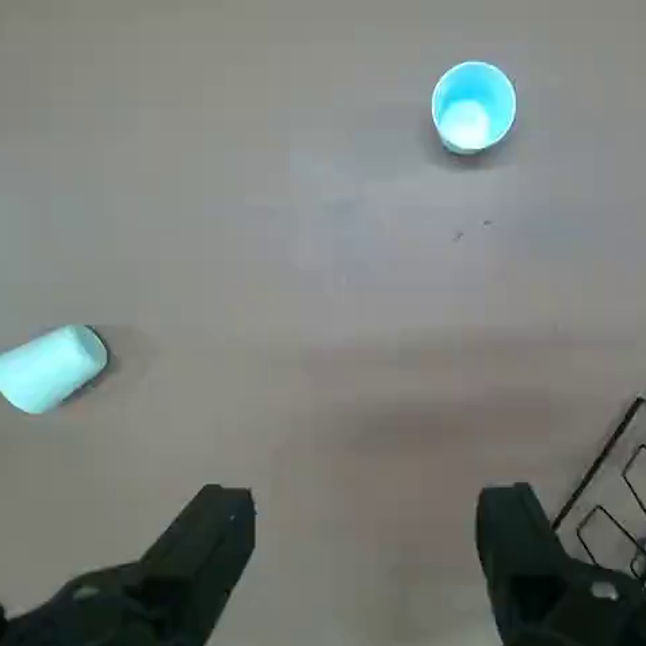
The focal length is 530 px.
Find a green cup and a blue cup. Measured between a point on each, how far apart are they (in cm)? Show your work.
Green cup: pixel (48, 367), depth ≈ 53.4 cm
Blue cup: pixel (471, 106), depth ≈ 53.5 cm
Difference in the image plane ≈ 51.2 cm
Depth difference = 53.5 − 53.4 = 0.1 cm
Straight-line distance = √(difference in the image plane² + depth difference²) = √(51.2² + 0.1²) = 51.2 cm
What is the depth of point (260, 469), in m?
0.606
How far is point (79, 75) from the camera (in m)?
0.548
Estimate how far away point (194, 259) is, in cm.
57.3
